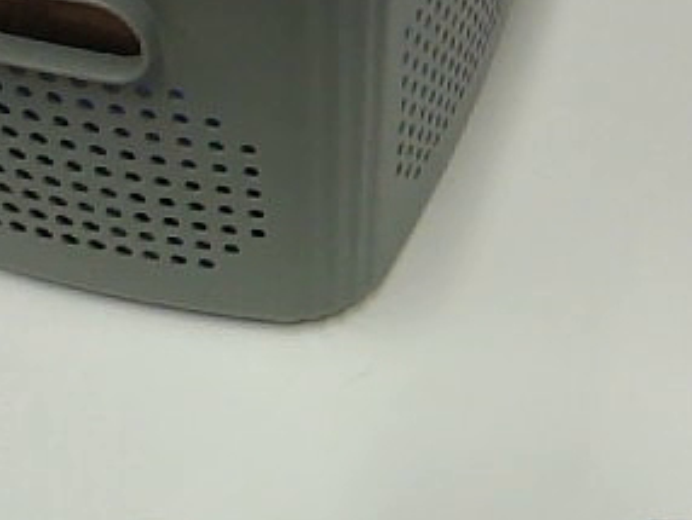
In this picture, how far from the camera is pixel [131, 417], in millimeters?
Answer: approx. 437 mm
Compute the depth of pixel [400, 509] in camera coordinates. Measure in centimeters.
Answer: approx. 40.7 cm
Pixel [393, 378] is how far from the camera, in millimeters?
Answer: approx. 444 mm
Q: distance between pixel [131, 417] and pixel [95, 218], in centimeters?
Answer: approx. 7.3 cm
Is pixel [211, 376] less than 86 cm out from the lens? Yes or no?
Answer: yes
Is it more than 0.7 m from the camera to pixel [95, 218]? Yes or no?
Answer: no
